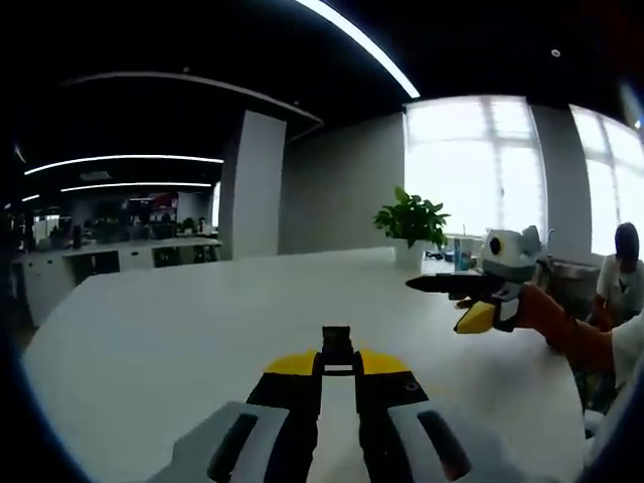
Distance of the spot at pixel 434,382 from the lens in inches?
7.5

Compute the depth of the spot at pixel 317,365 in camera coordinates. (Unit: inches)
3.6

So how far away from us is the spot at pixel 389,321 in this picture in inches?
14.6

